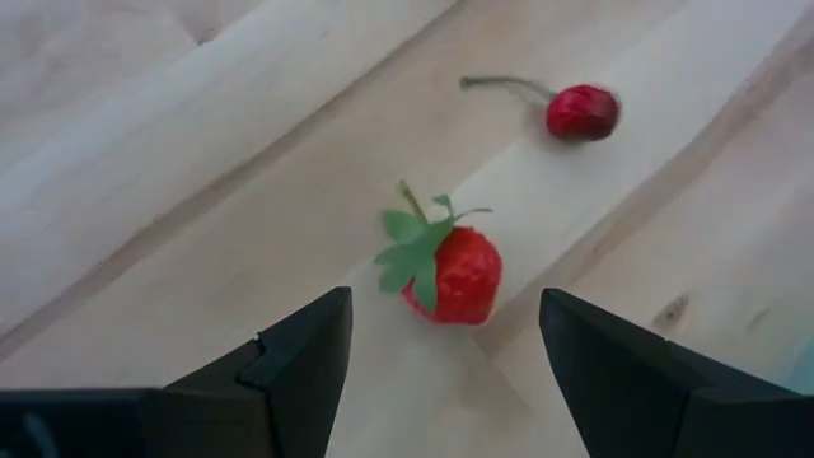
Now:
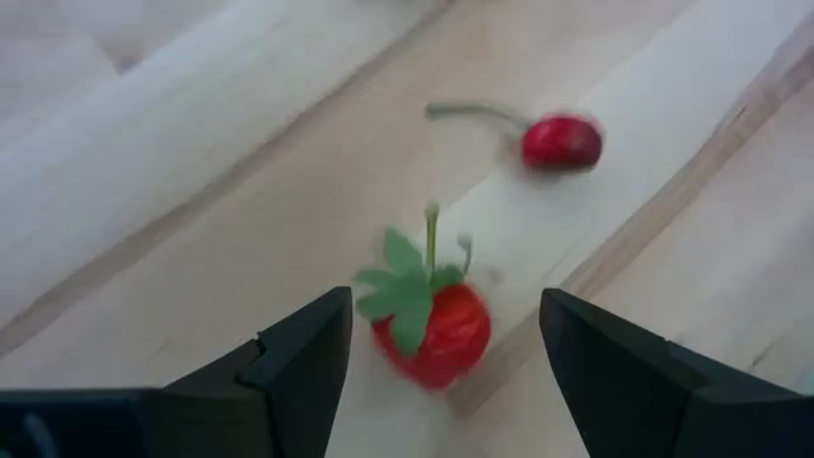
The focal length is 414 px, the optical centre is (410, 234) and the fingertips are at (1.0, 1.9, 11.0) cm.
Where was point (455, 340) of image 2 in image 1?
[468, 279]
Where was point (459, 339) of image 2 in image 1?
[471, 277]
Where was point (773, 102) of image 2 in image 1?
[784, 79]
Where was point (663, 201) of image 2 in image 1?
[674, 169]
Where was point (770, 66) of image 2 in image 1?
[783, 43]
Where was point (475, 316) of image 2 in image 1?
[481, 253]
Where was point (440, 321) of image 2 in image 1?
[449, 267]
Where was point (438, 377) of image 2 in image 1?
[459, 316]
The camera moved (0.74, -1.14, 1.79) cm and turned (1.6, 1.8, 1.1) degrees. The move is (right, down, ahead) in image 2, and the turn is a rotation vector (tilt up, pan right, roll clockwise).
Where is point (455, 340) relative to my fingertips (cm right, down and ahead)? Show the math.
Same point in image 1: (468, 279)
Lens distortion: small
With the camera's turn undone = (468, 279) rotated by (-1.6, -1.8, -1.1) degrees = (456, 290)
Disparity in y = 290 − 340 = -50 px
Pixels from centre = 290 − 234 = 56 px
Depth = (focal length × move down − pixels from centre × move ahead) / disparity = (414 × (-1.14) − 56 × 1.79) / (-50) = (-471.96 − 100.24) / (-50) = -572.2 / (-50) = 11.4 cm
Right of the camera = (x − centre x) × depth / focal length = (455 − 410) × 11.4 / 414 = 1.2 cm
Down from the camera = (y − centre y) × depth / focal length = (340 − 234) × 11.4 / 414 = 2.9 cm
From the fingertips = (right, down, depth) − fingertips = (1.2, 2.9, 11.4) − (1.0, 1.9, 11.0) = (0.2, 1.0, 0.4) cm
Between the fingers? maybe
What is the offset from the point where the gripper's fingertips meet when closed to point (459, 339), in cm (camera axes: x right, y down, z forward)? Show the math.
Same point in image 1: (471, 277)
Lens distortion: small
With the camera's turn undone = (471, 277) rotated by (-1.6, -1.8, -1.1) degrees = (459, 287)
Disparity in y = 287 − 339 = -52 px
Pixels from centre = 287 − 234 = 53 px
Depth = (focal length × move down − pixels from centre × move ahead) / disparity = (414 × (-1.14) − 53 × 1.79) / (-52) = (-471.96 − 94.87) / (-52) = -566.83 / (-52) = 10.9 cm
Right of the camera = (x − centre x) × depth / focal length = (459 − 410) × 10.9 / 414 = 1.3 cm
Down from the camera = (y − centre y) × depth / focal length = (339 − 234) × 10.9 / 414 = 2.8 cm
From the fingertips = (right, down, depth) − fingertips = (1.3, 2.8, 10.9) − (1.0, 1.9, 11.0) = (0.3, 0.9, -0.1) cm
Between the fingers? yes
